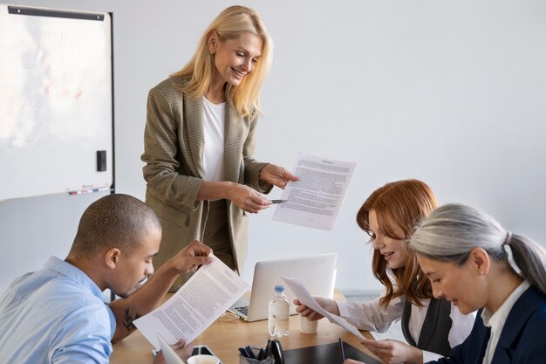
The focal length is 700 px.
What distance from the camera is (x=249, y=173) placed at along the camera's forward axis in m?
2.86

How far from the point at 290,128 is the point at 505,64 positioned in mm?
1573

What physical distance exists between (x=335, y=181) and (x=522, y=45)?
9.54 ft

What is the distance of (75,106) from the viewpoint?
12.7 ft

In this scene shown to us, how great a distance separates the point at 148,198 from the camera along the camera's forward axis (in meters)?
2.83

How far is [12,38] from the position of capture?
3.55 meters

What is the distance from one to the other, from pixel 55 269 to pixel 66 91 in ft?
7.48

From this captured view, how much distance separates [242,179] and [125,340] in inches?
35.7

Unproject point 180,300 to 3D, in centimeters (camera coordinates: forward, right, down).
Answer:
(211, -28, 36)

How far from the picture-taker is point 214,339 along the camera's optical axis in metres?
2.18

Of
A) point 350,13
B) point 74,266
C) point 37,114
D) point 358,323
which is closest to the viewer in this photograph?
point 74,266

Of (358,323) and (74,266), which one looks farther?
(358,323)

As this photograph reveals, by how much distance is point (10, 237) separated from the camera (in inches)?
161

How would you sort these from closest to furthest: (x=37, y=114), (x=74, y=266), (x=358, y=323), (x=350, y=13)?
(x=74, y=266)
(x=358, y=323)
(x=37, y=114)
(x=350, y=13)

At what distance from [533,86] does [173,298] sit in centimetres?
366

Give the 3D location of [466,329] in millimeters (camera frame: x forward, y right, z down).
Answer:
(2117, 580, 443)

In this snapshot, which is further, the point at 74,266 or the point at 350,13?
the point at 350,13

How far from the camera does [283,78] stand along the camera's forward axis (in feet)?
15.0

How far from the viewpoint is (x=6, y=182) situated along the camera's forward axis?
144 inches

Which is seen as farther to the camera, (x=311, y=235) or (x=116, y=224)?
(x=311, y=235)

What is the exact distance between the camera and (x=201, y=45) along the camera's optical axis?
8.68 ft

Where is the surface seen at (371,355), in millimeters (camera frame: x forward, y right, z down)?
(2111, 294, 520)

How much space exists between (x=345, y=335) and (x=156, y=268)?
89 centimetres
